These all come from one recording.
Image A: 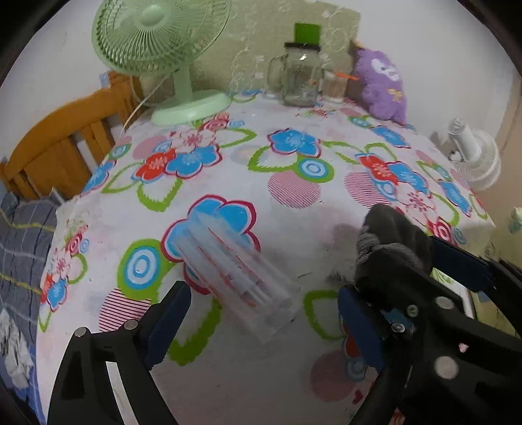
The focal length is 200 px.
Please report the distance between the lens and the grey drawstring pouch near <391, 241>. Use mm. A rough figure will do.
Around 92 mm

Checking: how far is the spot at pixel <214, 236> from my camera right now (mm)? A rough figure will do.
Around 161 mm

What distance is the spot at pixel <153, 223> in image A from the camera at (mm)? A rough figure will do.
Around 170 mm

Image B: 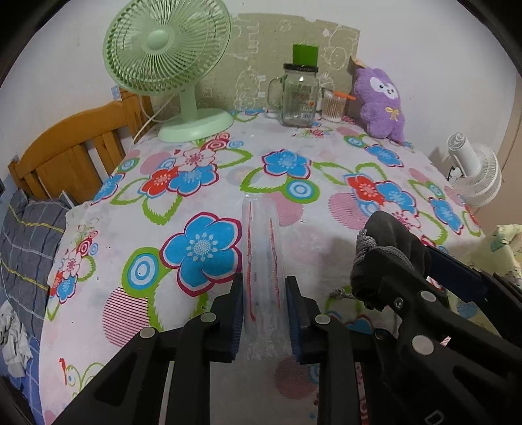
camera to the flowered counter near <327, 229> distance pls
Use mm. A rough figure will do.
Around 206 mm

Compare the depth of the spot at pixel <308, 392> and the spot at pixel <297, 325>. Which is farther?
The spot at pixel <308, 392>

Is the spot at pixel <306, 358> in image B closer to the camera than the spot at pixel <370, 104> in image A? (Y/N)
Y

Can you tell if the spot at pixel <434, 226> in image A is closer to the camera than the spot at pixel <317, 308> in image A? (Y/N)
N

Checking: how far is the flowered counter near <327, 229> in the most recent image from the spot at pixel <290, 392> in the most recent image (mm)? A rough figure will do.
Around 160 mm

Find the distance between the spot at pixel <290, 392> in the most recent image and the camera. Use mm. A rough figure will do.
Around 107 mm

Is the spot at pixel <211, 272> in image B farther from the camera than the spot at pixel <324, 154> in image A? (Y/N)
N

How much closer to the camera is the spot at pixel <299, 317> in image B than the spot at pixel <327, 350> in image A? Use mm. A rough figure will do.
31 mm

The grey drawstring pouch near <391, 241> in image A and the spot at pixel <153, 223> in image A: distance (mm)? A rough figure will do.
Around 189 mm

